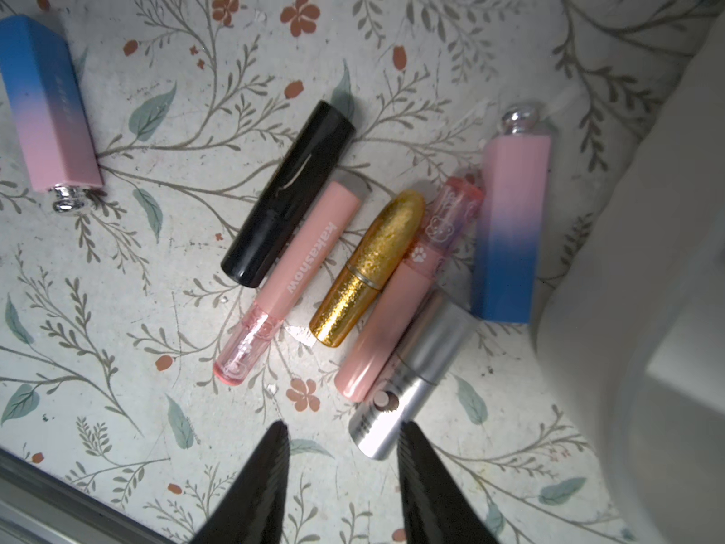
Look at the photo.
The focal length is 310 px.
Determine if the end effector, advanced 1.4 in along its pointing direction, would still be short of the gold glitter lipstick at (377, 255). Yep.
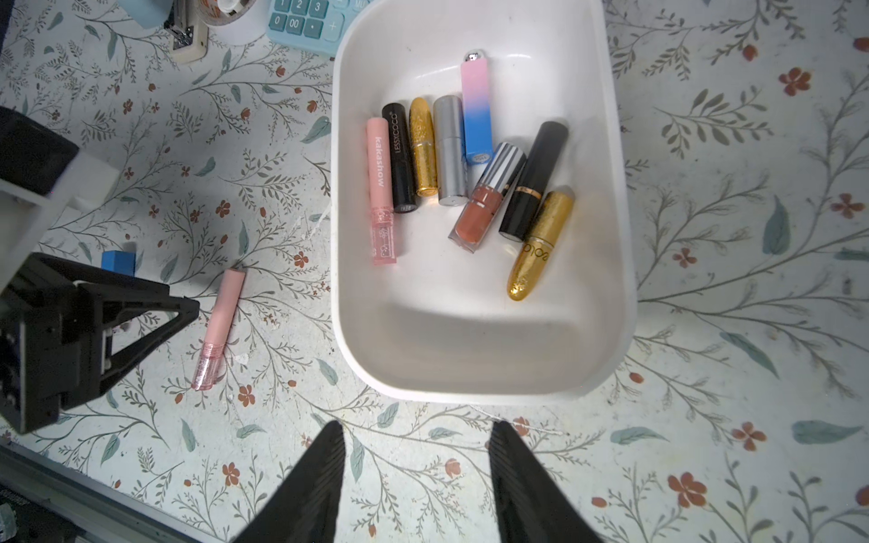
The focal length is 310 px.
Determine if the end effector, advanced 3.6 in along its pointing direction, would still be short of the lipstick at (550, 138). Yep.
